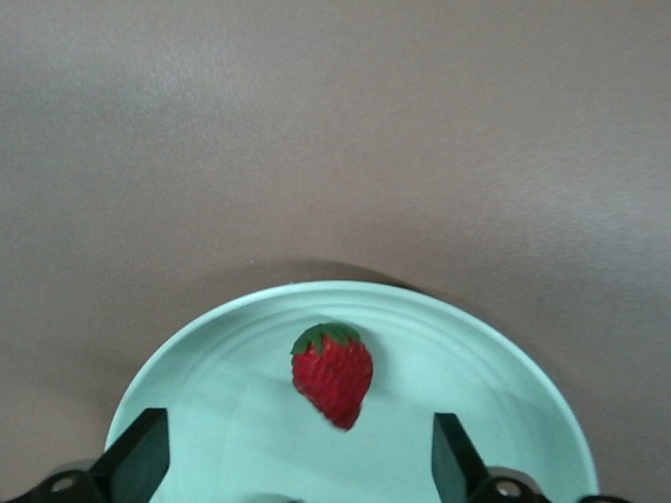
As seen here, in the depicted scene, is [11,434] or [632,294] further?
[11,434]

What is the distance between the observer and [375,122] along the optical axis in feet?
0.58

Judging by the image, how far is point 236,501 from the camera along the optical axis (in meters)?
0.20

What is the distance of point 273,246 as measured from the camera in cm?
18.8

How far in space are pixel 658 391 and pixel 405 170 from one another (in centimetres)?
13.8

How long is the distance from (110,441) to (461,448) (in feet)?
0.45

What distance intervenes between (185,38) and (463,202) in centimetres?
12.6

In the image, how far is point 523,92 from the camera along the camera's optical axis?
0.566 ft

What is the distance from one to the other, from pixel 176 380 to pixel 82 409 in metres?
0.06

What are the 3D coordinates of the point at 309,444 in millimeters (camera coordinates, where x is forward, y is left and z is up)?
(196, 12, -85)

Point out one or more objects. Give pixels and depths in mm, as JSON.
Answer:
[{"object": "plate", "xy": [485, 379], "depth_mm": 180}]

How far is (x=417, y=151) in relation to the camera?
17.8 centimetres

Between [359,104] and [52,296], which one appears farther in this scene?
[52,296]

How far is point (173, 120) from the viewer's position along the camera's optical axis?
184 mm

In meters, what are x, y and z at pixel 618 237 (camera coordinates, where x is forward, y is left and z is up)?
(0.177, -0.110, 0.005)

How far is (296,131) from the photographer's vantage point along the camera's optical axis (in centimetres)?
18.1

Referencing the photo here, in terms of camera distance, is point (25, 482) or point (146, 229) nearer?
point (146, 229)

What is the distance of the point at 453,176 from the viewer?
17.9 cm
